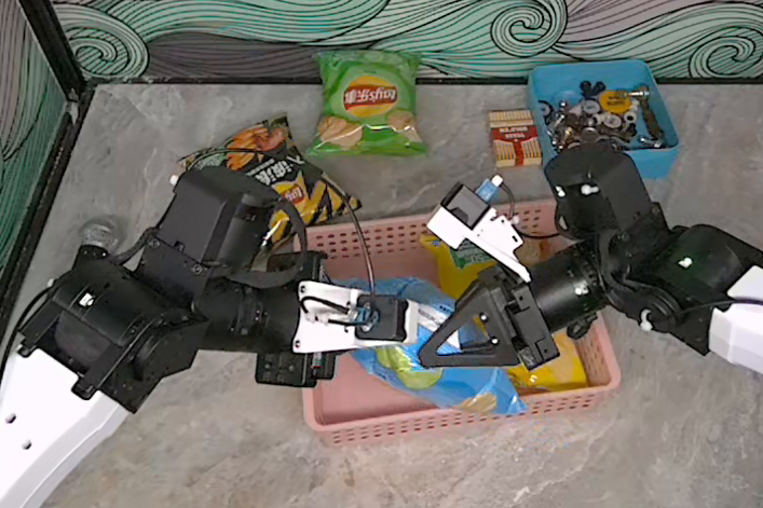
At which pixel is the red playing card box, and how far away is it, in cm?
(516, 143), 113.5 cm
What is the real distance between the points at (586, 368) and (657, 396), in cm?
8.9
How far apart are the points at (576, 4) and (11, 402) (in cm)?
95.0
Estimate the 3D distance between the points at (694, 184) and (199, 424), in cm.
72.5
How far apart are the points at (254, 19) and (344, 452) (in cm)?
66.3
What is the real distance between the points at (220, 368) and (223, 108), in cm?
42.6
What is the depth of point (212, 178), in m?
0.527
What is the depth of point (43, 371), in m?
0.447
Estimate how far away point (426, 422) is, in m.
0.849
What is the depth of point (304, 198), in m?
1.017
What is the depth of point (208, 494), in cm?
84.0
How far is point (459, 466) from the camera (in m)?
0.860
